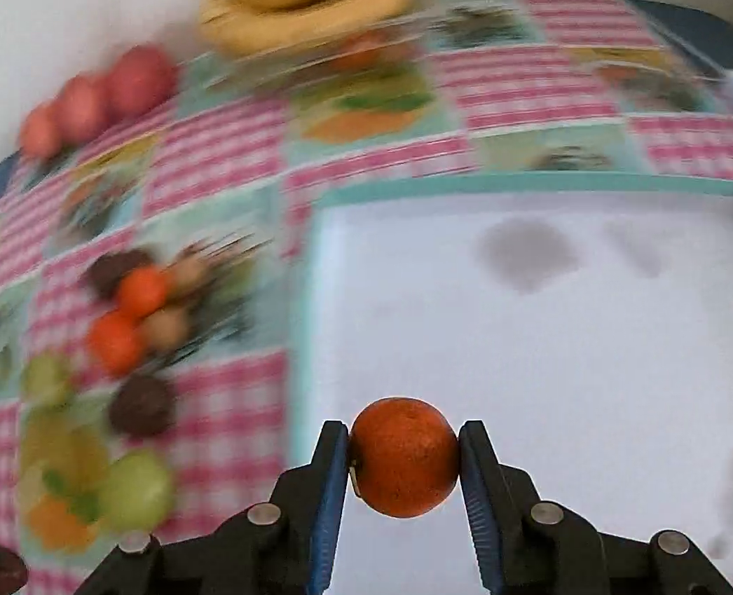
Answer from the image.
Depth reading at the point at (170, 58)? ~38.7 cm
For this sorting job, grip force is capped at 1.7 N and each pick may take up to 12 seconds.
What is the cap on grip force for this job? 1.7 N
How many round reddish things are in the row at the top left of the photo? There are three round reddish things in the row.
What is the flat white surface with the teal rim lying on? It is lying on a patterned cloth with pink and white checks.
Could you estimate how far the point at (638, 185) is from the camera? ~21.2 cm
From where this photo was taken, how far away is the white tray @ (612, 333)? ~19.7 cm
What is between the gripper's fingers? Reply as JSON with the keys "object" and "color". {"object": "small round fruit", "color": "orange"}
What distance separates the white tray @ (612, 333) from the point at (69, 414)? ~34.4 cm
